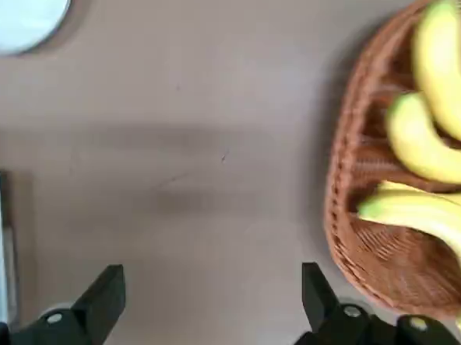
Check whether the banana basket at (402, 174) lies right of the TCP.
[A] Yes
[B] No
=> [A] Yes
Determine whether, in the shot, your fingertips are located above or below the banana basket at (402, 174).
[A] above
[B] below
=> [B] below
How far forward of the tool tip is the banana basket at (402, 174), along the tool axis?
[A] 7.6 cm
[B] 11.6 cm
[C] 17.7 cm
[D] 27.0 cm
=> [C] 17.7 cm
